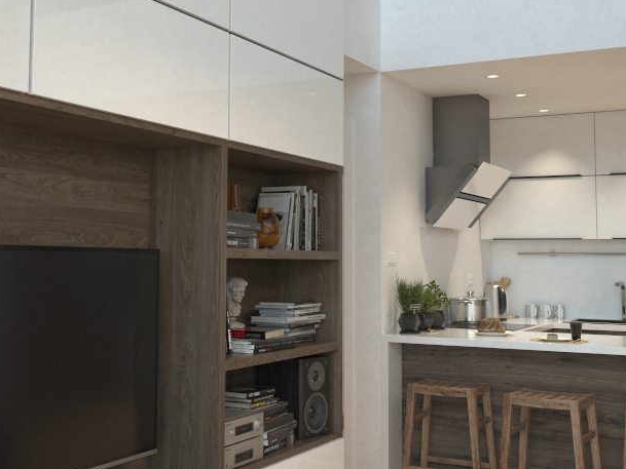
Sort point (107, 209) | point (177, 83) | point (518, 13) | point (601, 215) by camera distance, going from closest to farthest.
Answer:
point (177, 83) < point (107, 209) < point (518, 13) < point (601, 215)

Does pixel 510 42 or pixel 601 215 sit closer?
pixel 510 42

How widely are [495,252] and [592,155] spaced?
3.69 ft

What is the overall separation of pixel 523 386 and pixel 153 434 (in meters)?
2.75

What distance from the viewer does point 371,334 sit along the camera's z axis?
5.42 meters

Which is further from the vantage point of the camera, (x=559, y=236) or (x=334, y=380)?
(x=559, y=236)

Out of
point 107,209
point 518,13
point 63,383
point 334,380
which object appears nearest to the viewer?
point 63,383

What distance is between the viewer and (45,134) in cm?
281

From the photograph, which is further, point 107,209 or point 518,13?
point 518,13

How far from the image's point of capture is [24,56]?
7.43ft

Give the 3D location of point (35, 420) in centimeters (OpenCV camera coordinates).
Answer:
(-79, 53, 258)

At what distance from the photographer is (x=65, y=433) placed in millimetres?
2698

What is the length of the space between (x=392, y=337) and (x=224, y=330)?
2.32m

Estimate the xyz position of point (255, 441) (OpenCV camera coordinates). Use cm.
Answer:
(-21, 77, 341)

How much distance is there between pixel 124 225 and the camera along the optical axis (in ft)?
10.4

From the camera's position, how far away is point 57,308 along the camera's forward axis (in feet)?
8.74

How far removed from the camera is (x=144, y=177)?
3284 mm

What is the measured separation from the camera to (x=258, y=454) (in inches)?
135

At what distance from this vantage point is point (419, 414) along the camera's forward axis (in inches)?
208

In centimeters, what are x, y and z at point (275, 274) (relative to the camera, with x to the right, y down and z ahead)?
(-17, 18, 420)

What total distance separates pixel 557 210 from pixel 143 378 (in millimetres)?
4697

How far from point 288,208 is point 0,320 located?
5.32 feet

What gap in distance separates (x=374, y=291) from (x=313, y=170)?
5.04 feet
